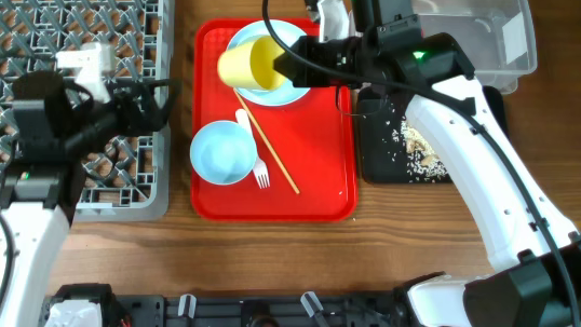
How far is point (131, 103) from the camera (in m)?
0.634
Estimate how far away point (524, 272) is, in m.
0.395
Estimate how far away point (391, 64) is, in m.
0.509
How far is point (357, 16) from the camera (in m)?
0.566
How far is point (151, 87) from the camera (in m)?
0.634
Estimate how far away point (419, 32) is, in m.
0.544
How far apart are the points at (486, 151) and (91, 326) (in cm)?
51.9
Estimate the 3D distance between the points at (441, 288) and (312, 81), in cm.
29.6
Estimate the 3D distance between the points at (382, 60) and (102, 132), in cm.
35.3
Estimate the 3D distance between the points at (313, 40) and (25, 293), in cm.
42.9
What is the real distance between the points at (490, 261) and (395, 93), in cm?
18.3
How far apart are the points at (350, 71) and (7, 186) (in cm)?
41.5
